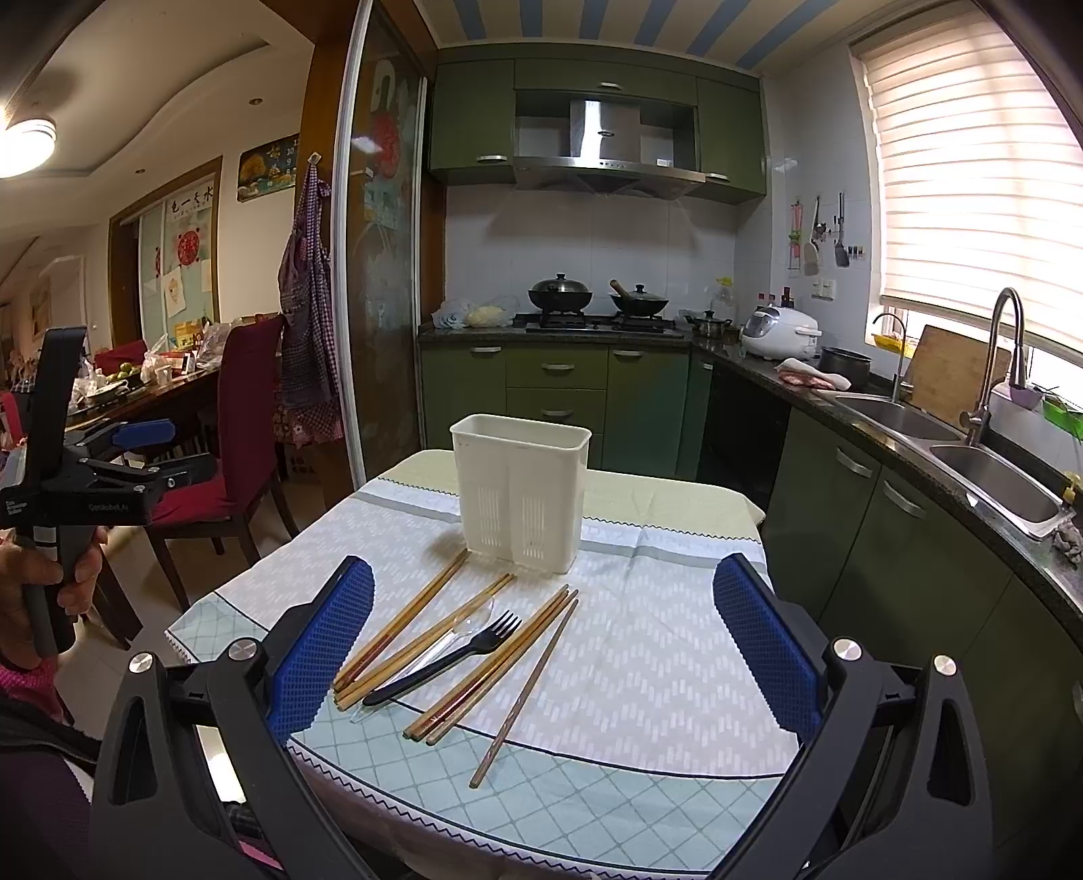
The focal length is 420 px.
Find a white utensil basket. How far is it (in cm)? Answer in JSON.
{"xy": [520, 468], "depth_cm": 42.3}
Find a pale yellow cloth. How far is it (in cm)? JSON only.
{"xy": [697, 508], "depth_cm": 59.7}
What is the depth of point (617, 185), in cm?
188.7
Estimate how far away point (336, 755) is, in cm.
23.0
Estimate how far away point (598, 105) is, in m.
1.611
